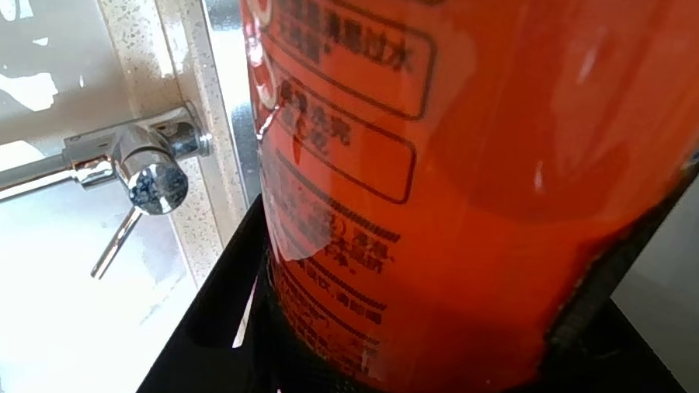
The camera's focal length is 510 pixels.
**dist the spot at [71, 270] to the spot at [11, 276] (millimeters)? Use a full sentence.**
The actual distance between the spot at [71, 270] and the spot at [11, 276] is close to 53 mm.

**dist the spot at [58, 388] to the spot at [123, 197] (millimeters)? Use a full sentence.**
The actual distance between the spot at [58, 388] and the spot at [123, 197] is close to 262 mm.

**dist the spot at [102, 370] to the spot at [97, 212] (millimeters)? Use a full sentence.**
The actual distance between the spot at [102, 370] and the spot at [97, 212] is close to 224 mm.

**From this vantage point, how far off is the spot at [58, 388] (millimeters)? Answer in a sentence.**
The distance from the camera to the spot at [58, 388] comes out to 585 mm.

